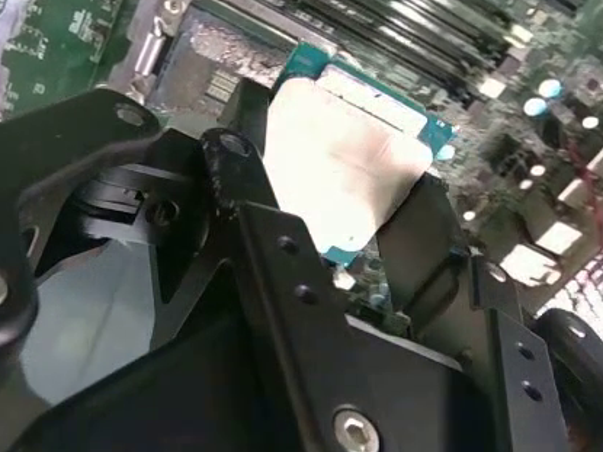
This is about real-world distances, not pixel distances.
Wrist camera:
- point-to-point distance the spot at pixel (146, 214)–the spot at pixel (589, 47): 20.1 cm
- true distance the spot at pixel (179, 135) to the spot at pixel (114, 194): 2.1 cm
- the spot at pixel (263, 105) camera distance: 13.9 cm
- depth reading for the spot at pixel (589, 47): 22.8 cm
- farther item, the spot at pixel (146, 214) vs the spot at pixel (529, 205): the spot at pixel (529, 205)
